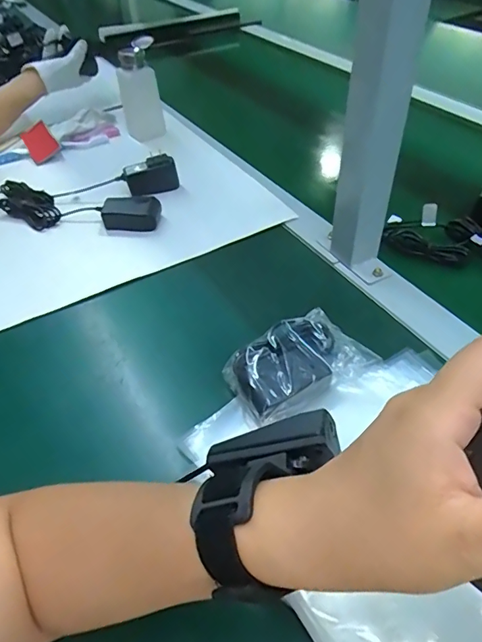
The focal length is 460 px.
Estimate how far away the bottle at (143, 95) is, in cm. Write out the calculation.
Edge pixels: (133, 40), (146, 141)
Real span ≈ 17.2 cm
Apparent span = sqrt((146 - 133)^2 + (141 - 40)^2) = 102 px
Distance = focal length * real span / apparent span = 460 * 17.2 / 102 = 77.6 cm
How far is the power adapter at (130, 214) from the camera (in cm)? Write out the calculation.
Edge pixels: (100, 212), (161, 212)
Real span ≈ 8.1 cm
Apparent span = 161 - 100 = 61 px
Distance = focal length * real span / apparent span = 460 * 8.1 / 61 = 61.1 cm
